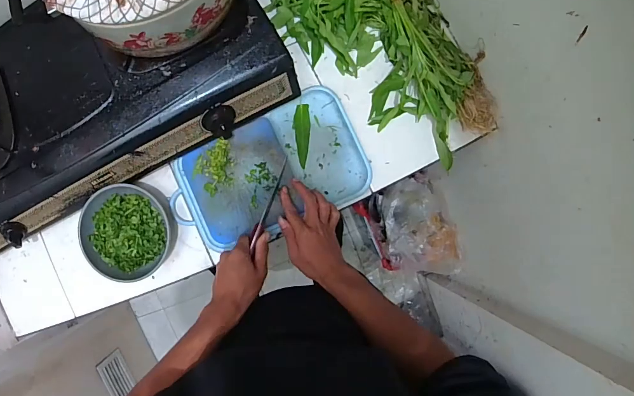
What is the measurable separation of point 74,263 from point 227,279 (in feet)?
1.09

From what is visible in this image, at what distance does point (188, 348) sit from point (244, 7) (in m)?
0.51

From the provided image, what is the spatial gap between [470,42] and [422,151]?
234 millimetres

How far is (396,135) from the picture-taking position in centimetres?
69.6

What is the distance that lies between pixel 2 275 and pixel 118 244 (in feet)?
1.07

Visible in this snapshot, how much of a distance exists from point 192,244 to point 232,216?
0.309ft

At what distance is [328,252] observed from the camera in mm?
602

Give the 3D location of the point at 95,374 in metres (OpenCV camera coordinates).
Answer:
(-0.634, 0.560, 0.965)

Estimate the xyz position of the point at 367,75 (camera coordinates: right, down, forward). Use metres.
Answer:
(0.099, -0.220, 0.695)

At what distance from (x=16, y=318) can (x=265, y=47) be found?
0.73 metres

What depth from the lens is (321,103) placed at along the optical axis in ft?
2.21

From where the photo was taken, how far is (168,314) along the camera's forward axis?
1.50 m

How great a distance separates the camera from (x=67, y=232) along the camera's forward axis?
61.7 cm

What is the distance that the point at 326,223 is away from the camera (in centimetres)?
62.1

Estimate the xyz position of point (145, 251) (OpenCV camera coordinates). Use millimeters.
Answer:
(-282, 93, 605)

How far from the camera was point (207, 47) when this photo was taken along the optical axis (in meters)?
0.54

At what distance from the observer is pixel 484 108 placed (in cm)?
68.1

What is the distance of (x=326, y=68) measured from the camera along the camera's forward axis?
0.69m
